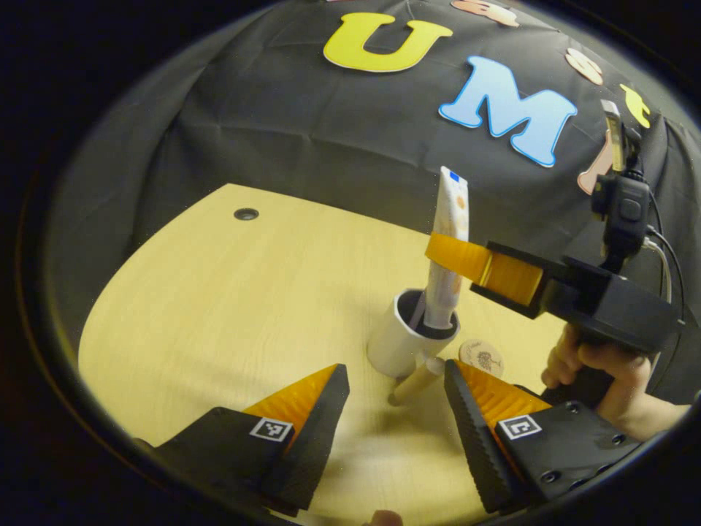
[request] How much distance separates the camera from pixel x=425, y=369?
[reply] 180 millimetres
[request] What distance is the white cylindrical cup at pixel x=404, y=337 from the camera at?
[reply] 219 millimetres
[request] Please report the distance between the lens and pixel x=339, y=212.
[reply] 633 millimetres
[request] Compute the depth of the small round wooden coaster at pixel x=481, y=358 in camera coordinates.
[reply] 313 millimetres
[request] is the pale wooden handle at pixel x=416, y=380 nearer to camera compared to pixel x=423, y=163
(yes/no)
[reply] yes
[request] Can you estimate how far the pale wooden handle at pixel x=416, y=380 is from pixel x=339, y=212?
[reply] 534 millimetres
[request] Guess how far pixel x=260, y=266 is from the lens.
[reply] 371 millimetres
[request] What's the z-distance of pixel x=388, y=258 from the camera?
[reply] 497 millimetres
